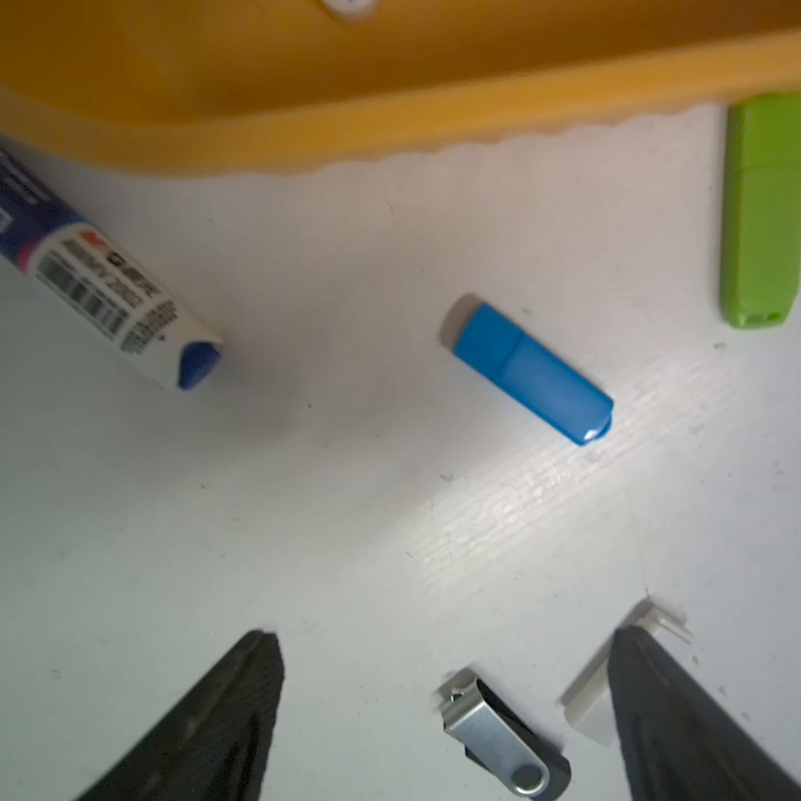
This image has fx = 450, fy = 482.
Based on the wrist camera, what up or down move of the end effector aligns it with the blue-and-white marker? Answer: Up 7.7 cm
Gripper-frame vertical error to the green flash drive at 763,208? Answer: Up 7.6 cm
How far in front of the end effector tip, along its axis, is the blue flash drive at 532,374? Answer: 5.8 cm
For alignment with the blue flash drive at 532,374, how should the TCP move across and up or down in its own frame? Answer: Right 2.3 cm, up 3.4 cm
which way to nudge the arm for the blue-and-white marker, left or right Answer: Left
